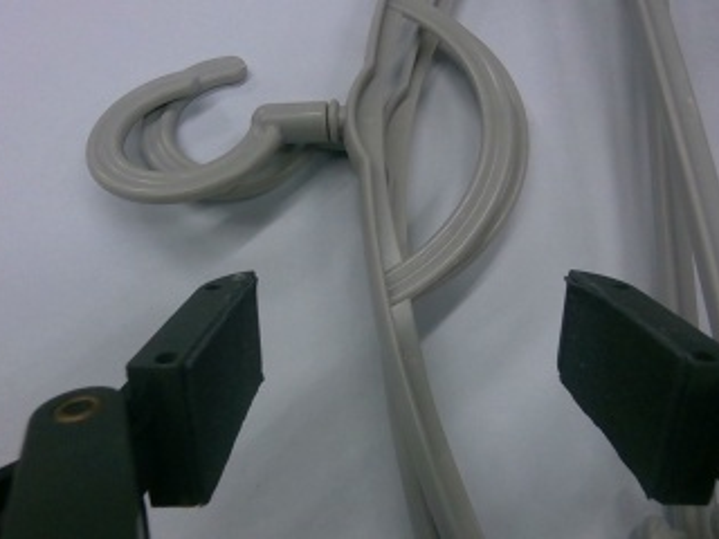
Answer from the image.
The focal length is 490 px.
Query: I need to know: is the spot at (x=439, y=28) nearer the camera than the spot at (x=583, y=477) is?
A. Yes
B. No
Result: B.
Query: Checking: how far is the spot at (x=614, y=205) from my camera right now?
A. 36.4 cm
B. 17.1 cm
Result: B.
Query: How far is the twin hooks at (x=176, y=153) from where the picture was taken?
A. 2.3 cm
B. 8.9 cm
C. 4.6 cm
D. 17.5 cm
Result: D.
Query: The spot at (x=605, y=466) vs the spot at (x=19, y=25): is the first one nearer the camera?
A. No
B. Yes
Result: B.
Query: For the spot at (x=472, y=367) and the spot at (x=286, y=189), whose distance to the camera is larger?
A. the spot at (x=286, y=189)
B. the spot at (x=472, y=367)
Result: A.
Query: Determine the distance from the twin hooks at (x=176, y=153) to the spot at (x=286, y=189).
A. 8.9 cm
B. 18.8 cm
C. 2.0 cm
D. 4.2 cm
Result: D.
